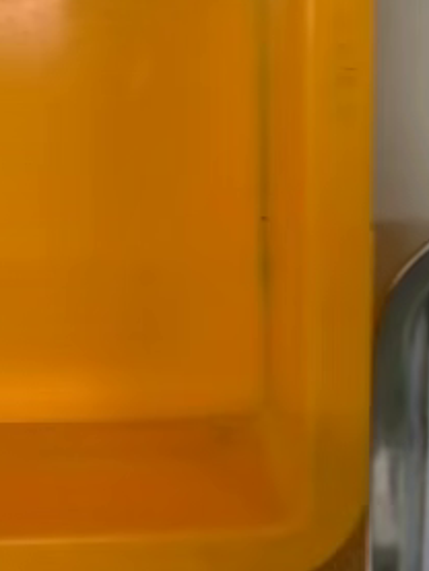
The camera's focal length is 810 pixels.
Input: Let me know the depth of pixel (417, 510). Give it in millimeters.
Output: 273 mm.
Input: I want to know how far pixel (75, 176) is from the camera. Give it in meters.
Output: 0.252 m.
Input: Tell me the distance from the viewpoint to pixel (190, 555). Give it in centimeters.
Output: 21.0 cm.
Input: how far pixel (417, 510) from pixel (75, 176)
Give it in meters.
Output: 0.159 m.
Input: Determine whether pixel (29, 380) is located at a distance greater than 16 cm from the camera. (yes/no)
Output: Yes.
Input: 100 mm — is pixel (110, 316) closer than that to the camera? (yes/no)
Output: No.
